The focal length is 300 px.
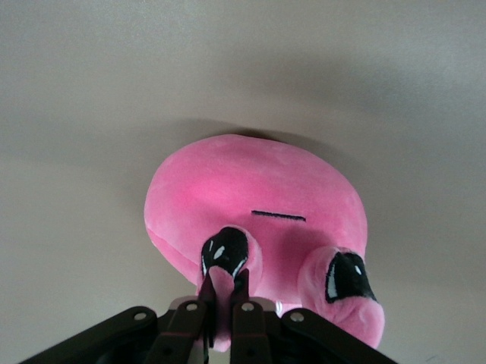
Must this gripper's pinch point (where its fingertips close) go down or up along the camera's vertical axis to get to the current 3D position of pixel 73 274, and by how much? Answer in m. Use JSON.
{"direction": "down", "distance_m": 0.053}

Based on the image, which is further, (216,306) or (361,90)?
(361,90)

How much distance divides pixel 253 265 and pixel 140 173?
20.5 cm

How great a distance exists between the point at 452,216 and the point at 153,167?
34.4 centimetres

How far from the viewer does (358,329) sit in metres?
0.140

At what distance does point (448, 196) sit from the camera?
32.8 cm

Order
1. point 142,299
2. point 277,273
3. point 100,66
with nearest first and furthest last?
1. point 277,273
2. point 100,66
3. point 142,299

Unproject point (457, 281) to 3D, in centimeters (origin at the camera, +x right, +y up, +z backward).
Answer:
(27.8, -12.6, -38.3)

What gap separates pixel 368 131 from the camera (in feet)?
0.966

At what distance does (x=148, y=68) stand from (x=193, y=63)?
0.139 feet

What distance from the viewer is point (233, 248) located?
0.495 feet

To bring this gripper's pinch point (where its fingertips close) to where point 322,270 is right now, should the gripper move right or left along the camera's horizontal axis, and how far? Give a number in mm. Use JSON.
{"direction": "right", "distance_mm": 52}

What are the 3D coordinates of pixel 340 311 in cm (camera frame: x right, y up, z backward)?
(4.7, -6.2, -14.3)

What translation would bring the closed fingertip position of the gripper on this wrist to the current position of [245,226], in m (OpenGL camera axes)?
(0.010, 0.037, -0.017)

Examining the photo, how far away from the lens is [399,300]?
1.305 feet

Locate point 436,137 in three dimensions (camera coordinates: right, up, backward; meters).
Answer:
(0.195, 0.049, -0.297)

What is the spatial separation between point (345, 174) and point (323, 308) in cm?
19.5

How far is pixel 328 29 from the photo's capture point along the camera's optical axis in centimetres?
25.5

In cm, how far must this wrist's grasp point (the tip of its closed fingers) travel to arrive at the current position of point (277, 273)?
3.4

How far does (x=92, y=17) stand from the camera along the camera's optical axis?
25.1cm

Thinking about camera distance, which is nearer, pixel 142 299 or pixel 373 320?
pixel 373 320

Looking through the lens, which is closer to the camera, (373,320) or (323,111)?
(373,320)

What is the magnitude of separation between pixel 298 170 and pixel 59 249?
0.322 metres

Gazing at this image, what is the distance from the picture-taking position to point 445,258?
1.203 ft

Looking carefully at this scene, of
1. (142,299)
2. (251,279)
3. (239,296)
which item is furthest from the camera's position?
(142,299)

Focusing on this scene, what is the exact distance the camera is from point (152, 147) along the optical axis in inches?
11.92

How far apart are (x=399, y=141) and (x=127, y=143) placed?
279 mm
